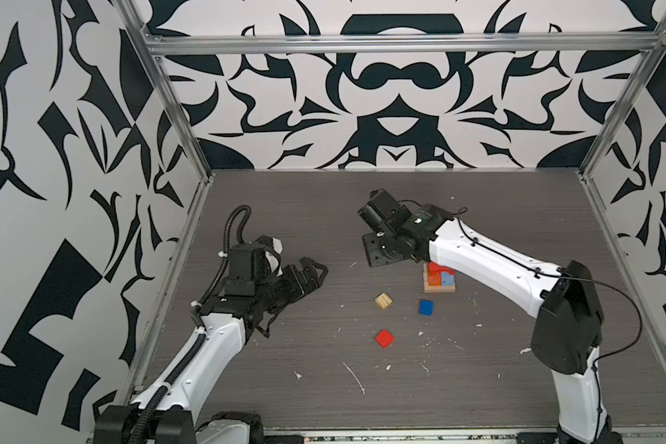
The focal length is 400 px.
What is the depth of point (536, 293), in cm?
50.9
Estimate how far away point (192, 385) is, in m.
0.471
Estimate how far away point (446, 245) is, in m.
0.586
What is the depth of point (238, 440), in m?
0.627
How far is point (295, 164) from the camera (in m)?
1.270
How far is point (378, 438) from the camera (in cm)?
78.5
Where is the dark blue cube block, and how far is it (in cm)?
(428, 307), 94.9 cm
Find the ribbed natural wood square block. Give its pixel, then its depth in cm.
(383, 300), 94.7 cm
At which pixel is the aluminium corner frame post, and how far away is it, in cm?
(191, 137), 116.7 cm
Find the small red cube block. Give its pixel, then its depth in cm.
(384, 338), 89.6 cm
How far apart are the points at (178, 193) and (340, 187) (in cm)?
46.2
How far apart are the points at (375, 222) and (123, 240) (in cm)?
60.1
